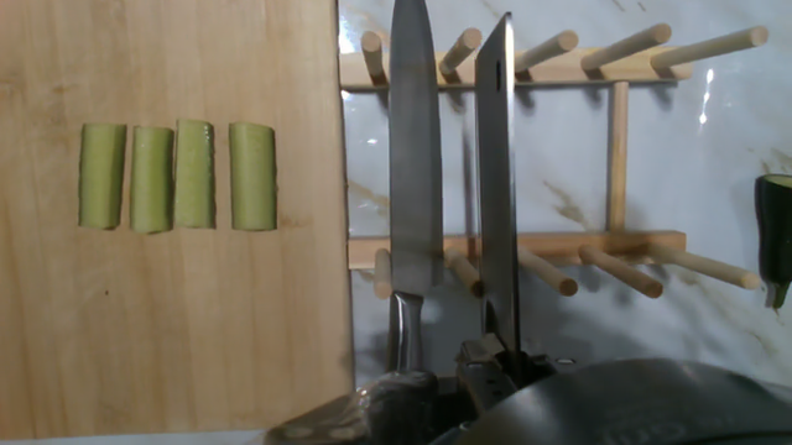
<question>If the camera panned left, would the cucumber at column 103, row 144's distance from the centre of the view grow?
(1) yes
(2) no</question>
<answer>(2)</answer>
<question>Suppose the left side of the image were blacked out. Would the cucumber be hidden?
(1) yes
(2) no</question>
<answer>(1)</answer>
